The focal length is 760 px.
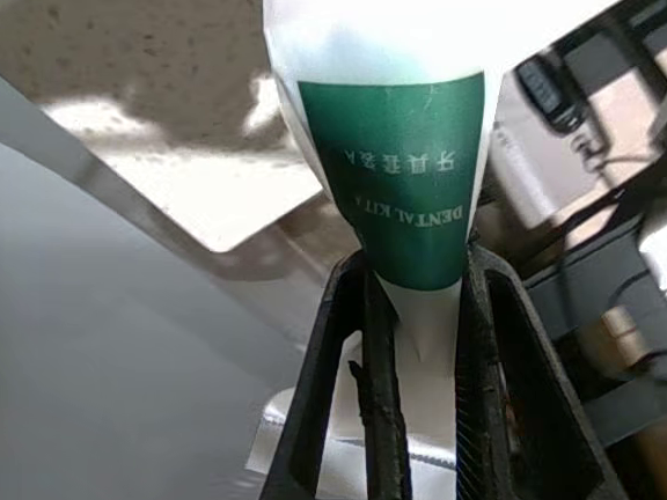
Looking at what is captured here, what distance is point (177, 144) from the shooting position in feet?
0.864

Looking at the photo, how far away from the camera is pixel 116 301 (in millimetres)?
1107

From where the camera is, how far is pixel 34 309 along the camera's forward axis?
3.547 ft

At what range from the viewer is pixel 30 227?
1.004m

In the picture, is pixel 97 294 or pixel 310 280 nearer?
pixel 310 280

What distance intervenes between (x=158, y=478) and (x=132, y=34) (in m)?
1.146

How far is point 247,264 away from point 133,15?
0.397m

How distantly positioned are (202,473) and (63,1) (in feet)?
3.961

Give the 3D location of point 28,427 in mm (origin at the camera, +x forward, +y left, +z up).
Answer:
(1117, 450, -264)

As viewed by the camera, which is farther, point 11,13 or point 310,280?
point 310,280

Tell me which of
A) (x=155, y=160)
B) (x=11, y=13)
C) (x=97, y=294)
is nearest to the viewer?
(x=11, y=13)

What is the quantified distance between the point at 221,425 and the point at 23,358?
0.352 metres

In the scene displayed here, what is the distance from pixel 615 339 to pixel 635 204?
77mm

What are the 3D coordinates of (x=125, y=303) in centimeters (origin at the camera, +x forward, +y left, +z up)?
(111.5, 30.2, -8.1)

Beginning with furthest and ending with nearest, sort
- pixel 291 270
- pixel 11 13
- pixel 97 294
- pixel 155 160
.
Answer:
1. pixel 97 294
2. pixel 291 270
3. pixel 155 160
4. pixel 11 13

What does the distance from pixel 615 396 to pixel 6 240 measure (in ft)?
2.709

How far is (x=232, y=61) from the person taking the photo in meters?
0.246

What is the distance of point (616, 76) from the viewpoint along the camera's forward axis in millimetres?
1100

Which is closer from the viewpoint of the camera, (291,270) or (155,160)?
(155,160)

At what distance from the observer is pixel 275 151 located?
0.889 ft

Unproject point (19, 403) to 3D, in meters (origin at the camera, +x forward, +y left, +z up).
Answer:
(1.120, 0.463, -0.228)

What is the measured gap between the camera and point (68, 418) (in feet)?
3.878

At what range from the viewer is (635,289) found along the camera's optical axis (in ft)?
1.335
